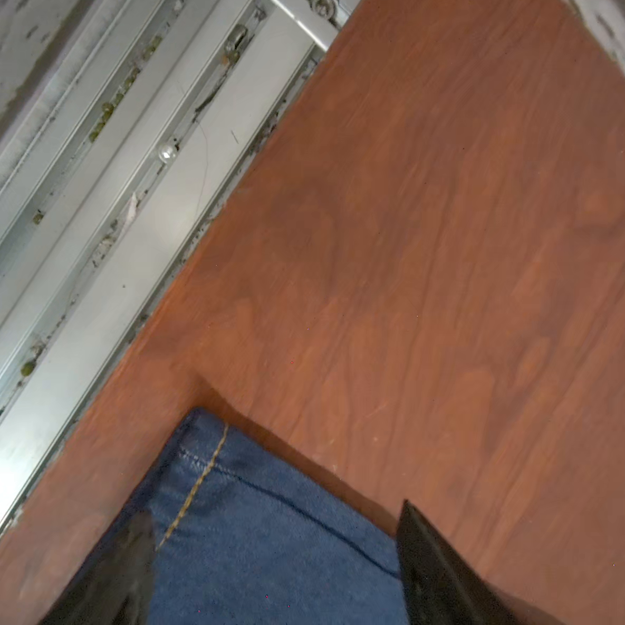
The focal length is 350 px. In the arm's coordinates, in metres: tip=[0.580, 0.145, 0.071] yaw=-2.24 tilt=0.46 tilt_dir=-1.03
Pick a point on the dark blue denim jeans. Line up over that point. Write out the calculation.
Dark blue denim jeans: pixel (267, 553)
Where the gripper would land: (253, 449)
Gap right in the image ≈ 0.006 m
Gap up in the image ≈ -0.043 m
Image right, in the arm's axes = (cos(yaw), sin(yaw)) = (cos(-2.24), sin(-2.24)) = (-0.620, -0.784)
Image up, in the arm's axes = (-sin(yaw), cos(yaw)) = (0.784, -0.620)
Move = gap right × image right + gap up × image up = 0.006 × (-0.620, -0.784) + (-0.043) × (0.784, -0.620) = (-0.037, 0.022) m
Target = tip + move = (0.580, 0.145) + (-0.037, 0.022) = (0.543, 0.167) m
Length of the move = √((-0.037)² + 0.022²) = 0.043 m
Lined up to begin with (within 0.02 m)? 0.043 ≥ 0.02, so no
